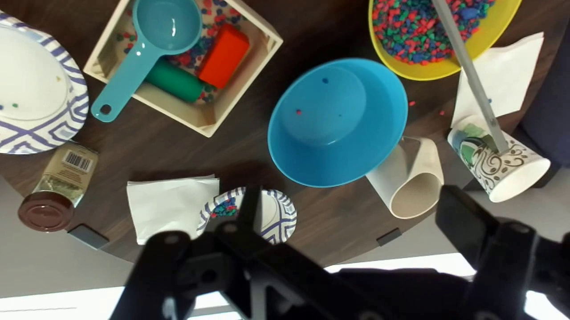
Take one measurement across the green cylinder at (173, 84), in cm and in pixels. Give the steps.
Actual span ≈ 2.9 cm
Opposite edges: (169, 93), (182, 69)
Span in pixels = √((182 - 169)² + (93 - 69)²) = 27 px
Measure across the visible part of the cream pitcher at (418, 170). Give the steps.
Actual span ≈ 10.2 cm
Opposite edges: (385, 205), (438, 151)
Span in pixels = √((438 - 385)² + (205 - 151)²) = 76 px
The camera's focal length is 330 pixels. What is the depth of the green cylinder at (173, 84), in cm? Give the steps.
Distance from the camera = focal length × actual span / span in pixels = 330 × 2.9 / 27 = 35.4 cm
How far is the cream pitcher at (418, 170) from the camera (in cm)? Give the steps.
Distance from the camera = focal length × actual span / span in pixels = 330 × 10.2 / 76 = 44.3 cm
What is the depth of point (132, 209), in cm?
44.2
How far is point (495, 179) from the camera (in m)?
0.44
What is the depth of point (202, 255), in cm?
11.0
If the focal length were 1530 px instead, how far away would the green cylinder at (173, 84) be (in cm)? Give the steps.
Distance from the camera = focal length × actual span / span in pixels = 1530 × 2.9 / 27 = 164.3 cm
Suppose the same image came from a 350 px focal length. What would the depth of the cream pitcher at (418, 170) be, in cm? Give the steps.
Distance from the camera = focal length × actual span / span in pixels = 350 × 10.2 / 76 = 47.0 cm
